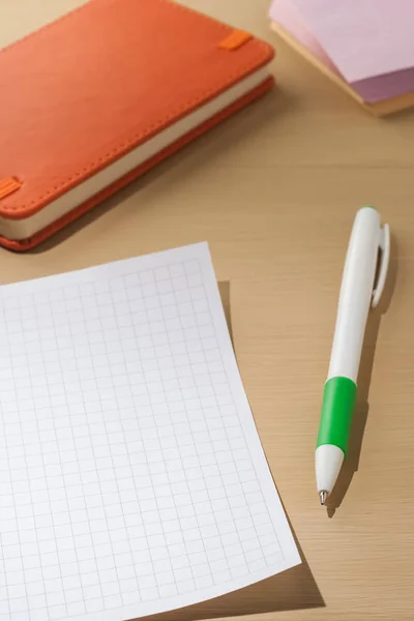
Q: Let's figure out how wide the white pen barrel is. I need it in centimeters. Number only.
A: 1.3
Q: Can you estimate how wide the white ballpoint pen actually is, in centimeters? Number only.
A: 1.1
Q: The green rubber pen grip — how wide is it in reality, in centimeters? Number only.
A: 1.1
Q: Give me the depth of the green rubber pen grip. I need it in centimeters. Number only.
A: 48.2
